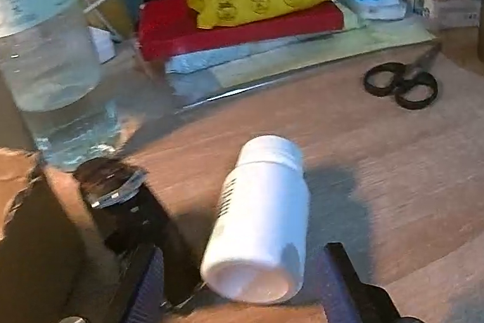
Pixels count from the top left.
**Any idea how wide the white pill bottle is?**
Roughly 40 millimetres.

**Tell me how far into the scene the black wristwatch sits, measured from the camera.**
Somewhere near 145 millimetres.

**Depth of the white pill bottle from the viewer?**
About 157 millimetres from the camera.

